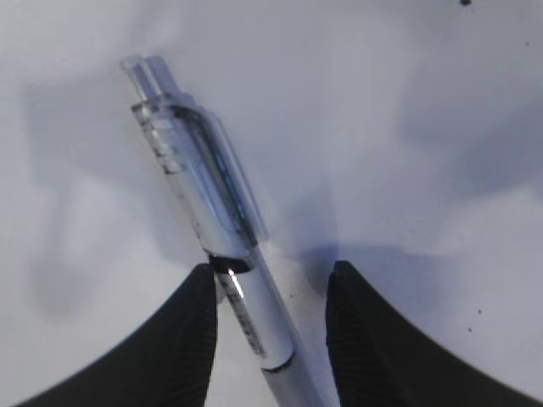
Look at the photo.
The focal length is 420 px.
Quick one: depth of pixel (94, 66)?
Around 4.4 inches
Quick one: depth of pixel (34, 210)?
Around 5.0 inches
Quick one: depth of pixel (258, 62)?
Around 4.3 inches
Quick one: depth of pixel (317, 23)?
Around 4.2 inches
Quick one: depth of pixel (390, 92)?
Around 4.3 inches
